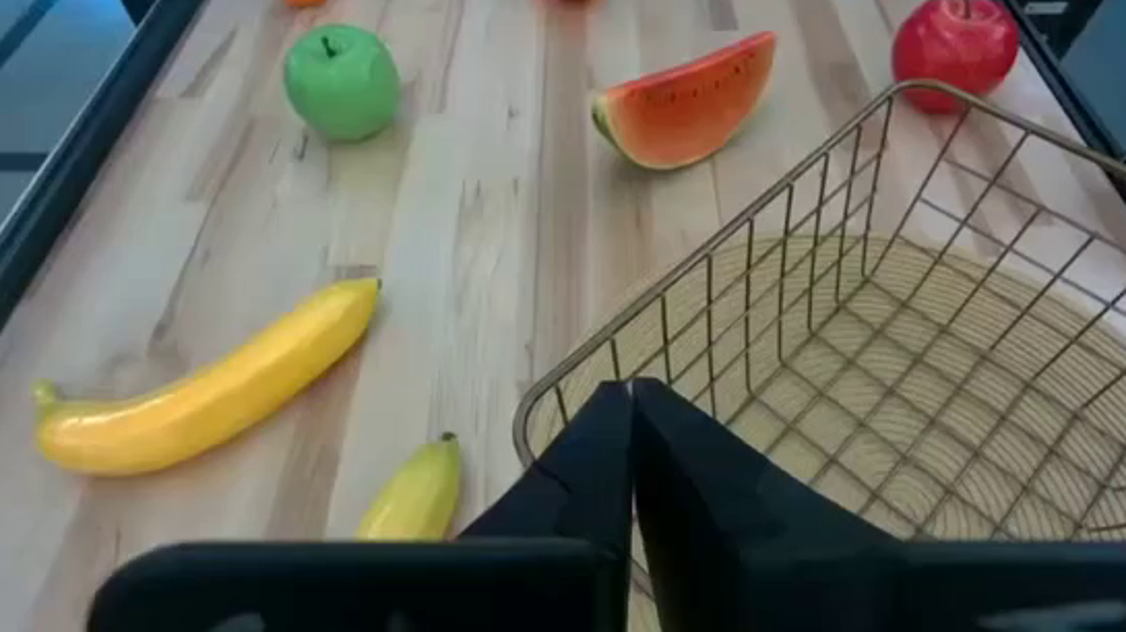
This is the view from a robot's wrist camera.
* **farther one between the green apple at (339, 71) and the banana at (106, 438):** the green apple
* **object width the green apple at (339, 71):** 3.0 in
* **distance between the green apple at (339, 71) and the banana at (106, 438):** 10.4 in
